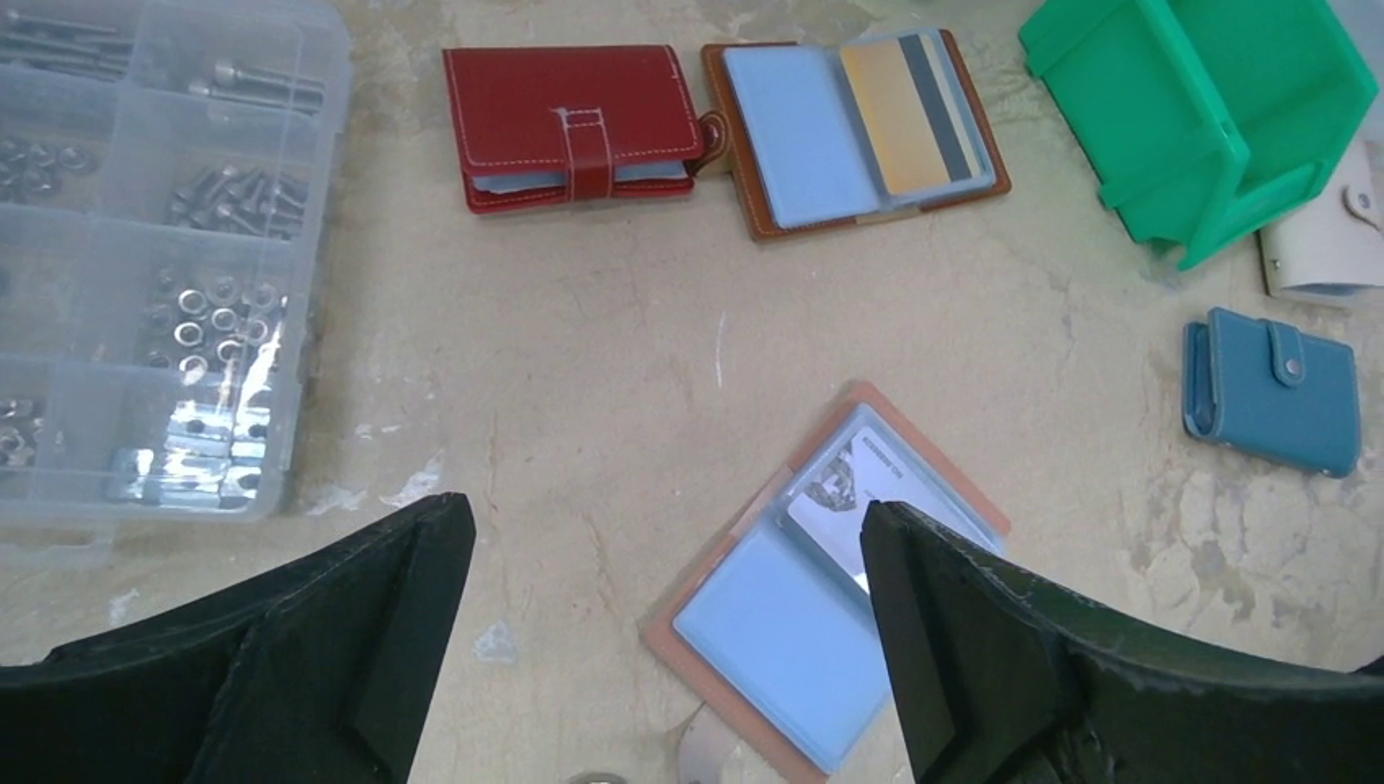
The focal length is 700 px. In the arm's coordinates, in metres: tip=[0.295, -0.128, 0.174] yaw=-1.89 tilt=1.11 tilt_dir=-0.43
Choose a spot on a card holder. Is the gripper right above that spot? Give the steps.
Card holder: pixel (1270, 387)
Where the gripper would land: (596, 548)
Gap right in the image ≈ 0.370 m
Gap up in the image ≈ 0.094 m
Image right, in the arm's axes = (cos(yaw), sin(yaw)) = (cos(-1.89), sin(-1.89)) = (-0.314, -0.949)
Image up, in the arm's axes = (-sin(yaw), cos(yaw)) = (0.949, -0.314)
Move = gap right × image right + gap up × image up = 0.370 × (-0.314, -0.949) + 0.094 × (0.949, -0.314) = (-0.027, -0.381) m
Target = tip + move = (0.295, -0.128) + (-0.027, -0.381) = (0.268, -0.509) m
Length of the move = √((-0.027)² + (-0.381)²) = 0.382 m
Lined up (within 0.02 m)? 0.382 ≥ 0.02, so no
